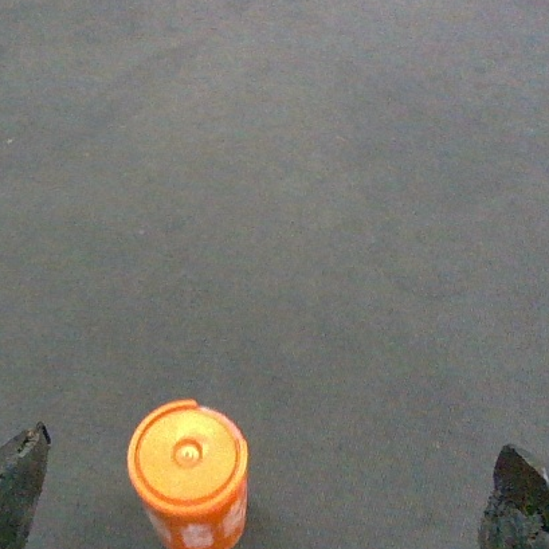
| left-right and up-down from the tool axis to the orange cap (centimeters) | left: 2, down: 8 |
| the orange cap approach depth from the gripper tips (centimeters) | 8 |
